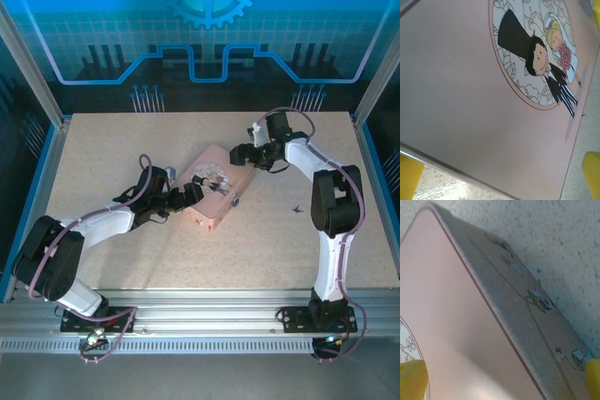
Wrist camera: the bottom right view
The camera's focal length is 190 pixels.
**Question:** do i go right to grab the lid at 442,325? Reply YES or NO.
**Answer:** NO

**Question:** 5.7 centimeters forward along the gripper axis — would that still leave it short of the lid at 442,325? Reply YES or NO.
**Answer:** NO

